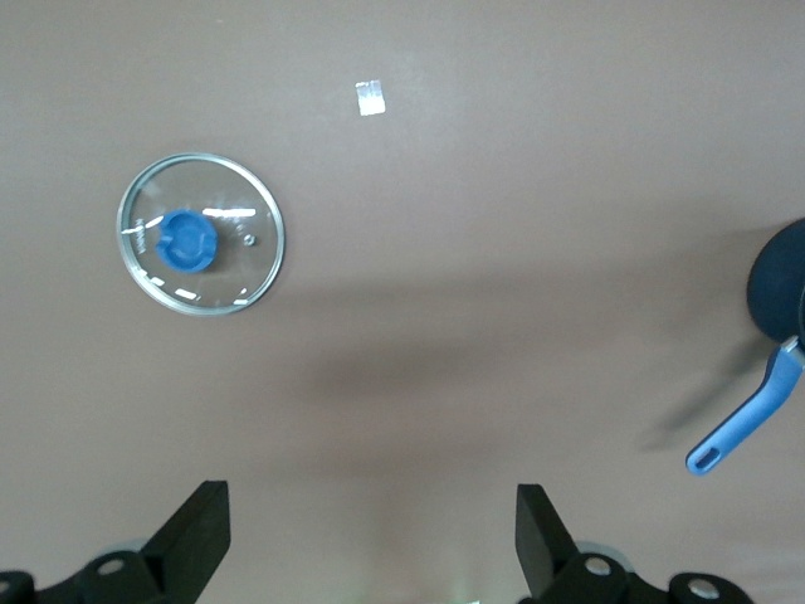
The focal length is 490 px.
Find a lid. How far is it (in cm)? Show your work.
Pixel: (201, 251)
Opposite edges: (118, 234), (283, 234)
Size in the image = 283 - 118 = 165 px
Actual size ≈ 17.6 cm
Distance = focal length · actual size / size in the image = 490 · 17.6 / 165 = 52.3 cm
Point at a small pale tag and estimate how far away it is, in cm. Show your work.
Pixel: (369, 97)
Opposite edges: (368, 80), (373, 115)
Size in the image = √((373 - 368)² + (115 - 80)²) = 35 px
Actual size ≈ 3.4 cm
Distance = focal length · actual size / size in the image = 490 · 3.4 / 35 = 47.6 cm
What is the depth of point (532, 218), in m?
0.534
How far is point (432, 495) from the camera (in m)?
0.623
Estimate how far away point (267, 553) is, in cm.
63.7
